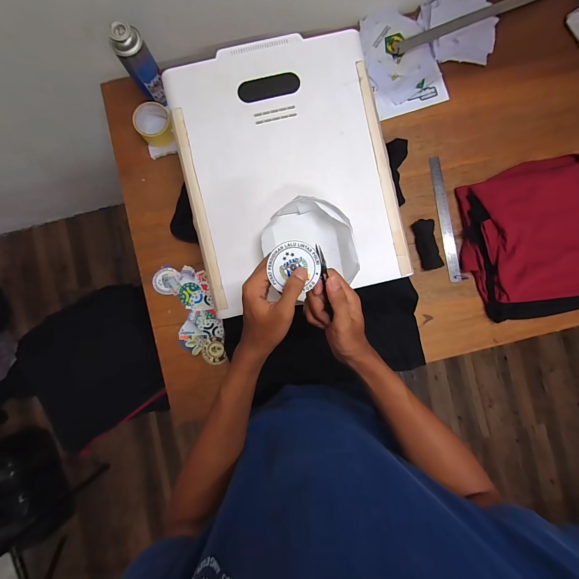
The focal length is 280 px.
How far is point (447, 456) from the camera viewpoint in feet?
1.158

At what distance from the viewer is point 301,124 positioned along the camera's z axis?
0.549 m

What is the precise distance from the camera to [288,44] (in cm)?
55.3

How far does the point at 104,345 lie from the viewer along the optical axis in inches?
37.28

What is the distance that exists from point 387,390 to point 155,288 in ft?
1.917

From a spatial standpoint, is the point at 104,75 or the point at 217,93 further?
the point at 104,75

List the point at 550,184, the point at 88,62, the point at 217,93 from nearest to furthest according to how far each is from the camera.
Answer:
the point at 217,93 → the point at 550,184 → the point at 88,62

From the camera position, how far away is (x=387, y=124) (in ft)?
2.420

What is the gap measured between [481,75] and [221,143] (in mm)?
716

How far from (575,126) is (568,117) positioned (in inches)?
1.18

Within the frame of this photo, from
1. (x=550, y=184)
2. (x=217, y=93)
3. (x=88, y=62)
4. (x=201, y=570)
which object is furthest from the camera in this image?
(x=88, y=62)

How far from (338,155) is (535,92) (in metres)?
0.619

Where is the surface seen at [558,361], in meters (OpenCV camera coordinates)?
(1.428, 0.380, 1.476)

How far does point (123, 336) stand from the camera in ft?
3.173

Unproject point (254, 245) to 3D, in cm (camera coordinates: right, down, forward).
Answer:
(-7.1, -8.8, 55.8)

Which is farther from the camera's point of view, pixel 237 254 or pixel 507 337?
pixel 507 337

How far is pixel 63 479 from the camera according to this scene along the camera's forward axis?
1.357 meters

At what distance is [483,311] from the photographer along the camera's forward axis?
71.3 cm

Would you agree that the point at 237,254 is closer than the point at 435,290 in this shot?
Yes

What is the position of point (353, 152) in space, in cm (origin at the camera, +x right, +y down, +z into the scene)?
(12.5, -27.0, 54.7)

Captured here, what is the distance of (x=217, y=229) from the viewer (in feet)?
1.789

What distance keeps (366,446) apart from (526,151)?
0.857 m

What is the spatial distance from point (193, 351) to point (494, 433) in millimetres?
1673
